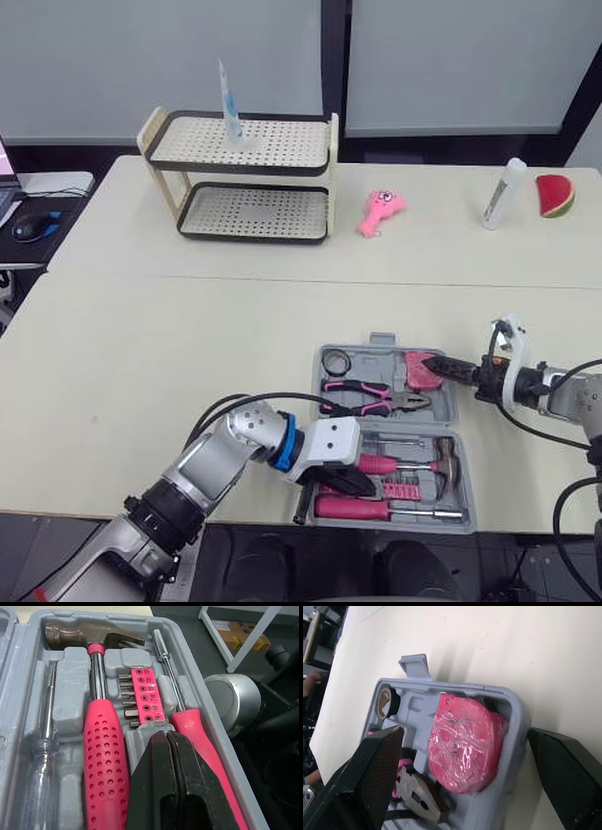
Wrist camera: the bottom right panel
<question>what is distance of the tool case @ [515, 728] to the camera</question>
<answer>Roughly 82 mm from the viewpoint.</answer>
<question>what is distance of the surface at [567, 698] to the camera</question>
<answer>Roughly 87 mm from the viewpoint.</answer>
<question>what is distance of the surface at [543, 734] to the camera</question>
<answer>Roughly 81 mm from the viewpoint.</answer>
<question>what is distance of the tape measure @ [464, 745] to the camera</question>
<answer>Roughly 100 mm from the viewpoint.</answer>
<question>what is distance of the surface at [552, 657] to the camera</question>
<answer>Roughly 95 mm from the viewpoint.</answer>
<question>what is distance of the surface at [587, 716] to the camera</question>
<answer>Roughly 80 mm from the viewpoint.</answer>
